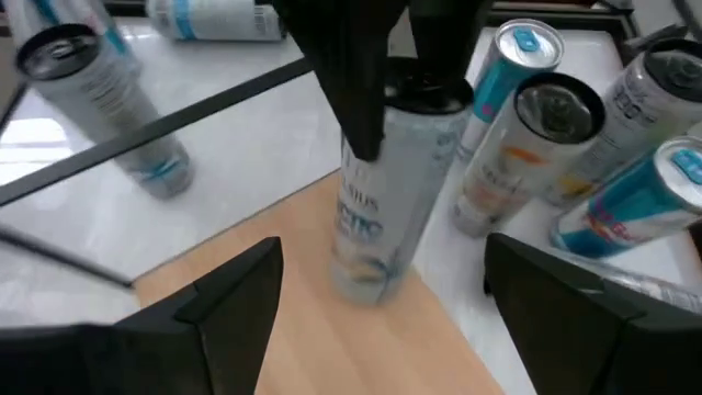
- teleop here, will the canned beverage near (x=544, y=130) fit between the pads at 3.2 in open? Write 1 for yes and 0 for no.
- 1
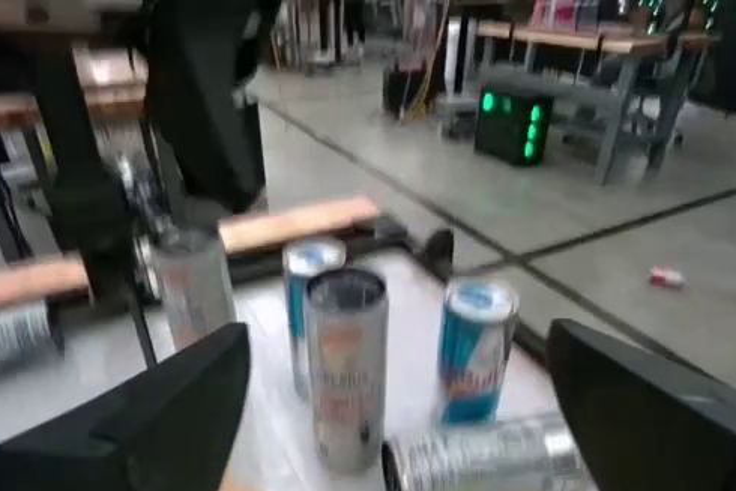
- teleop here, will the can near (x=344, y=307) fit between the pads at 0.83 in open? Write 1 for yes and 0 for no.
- 0
